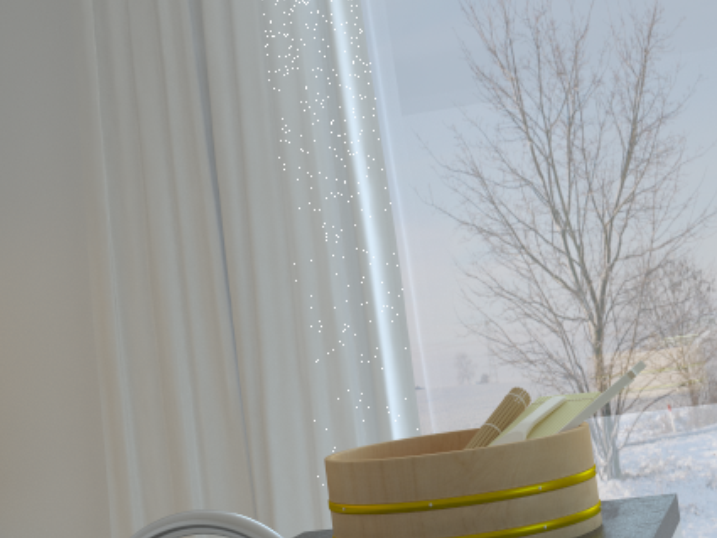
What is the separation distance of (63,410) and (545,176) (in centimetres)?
130

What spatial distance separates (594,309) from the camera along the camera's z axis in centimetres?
341

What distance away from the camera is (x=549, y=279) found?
3445 mm

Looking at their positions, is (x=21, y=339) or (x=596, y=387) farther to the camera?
(x=21, y=339)

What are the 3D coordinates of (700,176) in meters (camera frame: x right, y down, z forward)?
(0.78, -0.21, 3.35)

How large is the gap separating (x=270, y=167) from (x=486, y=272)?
21.9 inches

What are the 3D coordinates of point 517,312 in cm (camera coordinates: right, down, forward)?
(37, 10, 346)

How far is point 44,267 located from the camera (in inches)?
146

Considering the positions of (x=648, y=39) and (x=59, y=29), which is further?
(x=59, y=29)

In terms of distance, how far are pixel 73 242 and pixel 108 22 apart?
54 cm

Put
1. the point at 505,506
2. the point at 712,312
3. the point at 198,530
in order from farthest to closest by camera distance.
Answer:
the point at 712,312 > the point at 505,506 > the point at 198,530

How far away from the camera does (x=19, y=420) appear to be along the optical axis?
372 centimetres

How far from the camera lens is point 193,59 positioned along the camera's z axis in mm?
3517

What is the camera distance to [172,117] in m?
3.53

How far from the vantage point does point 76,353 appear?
3677 mm

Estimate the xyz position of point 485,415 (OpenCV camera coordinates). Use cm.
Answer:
(30, 34, 349)

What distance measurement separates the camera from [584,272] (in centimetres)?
342

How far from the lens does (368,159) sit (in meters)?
3.44

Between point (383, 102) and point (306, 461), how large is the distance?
86 centimetres

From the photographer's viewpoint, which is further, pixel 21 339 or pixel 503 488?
pixel 21 339

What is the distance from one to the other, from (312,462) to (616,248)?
84cm

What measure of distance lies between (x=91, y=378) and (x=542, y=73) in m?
1.31

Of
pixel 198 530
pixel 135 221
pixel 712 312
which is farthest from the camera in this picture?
pixel 135 221
